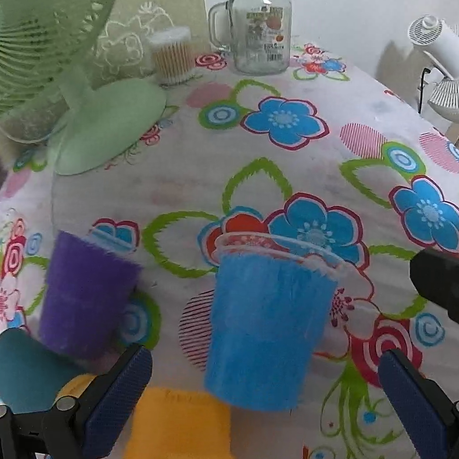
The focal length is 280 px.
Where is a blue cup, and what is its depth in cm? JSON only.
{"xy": [265, 331], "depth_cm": 12.2}
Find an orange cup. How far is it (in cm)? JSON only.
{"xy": [176, 447], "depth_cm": 10.5}
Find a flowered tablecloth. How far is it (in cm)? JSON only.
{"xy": [305, 169], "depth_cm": 23.2}
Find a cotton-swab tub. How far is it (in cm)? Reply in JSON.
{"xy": [173, 56], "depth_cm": 26.6}
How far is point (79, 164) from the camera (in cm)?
24.3
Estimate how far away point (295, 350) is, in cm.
12.6
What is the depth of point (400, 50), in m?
0.500
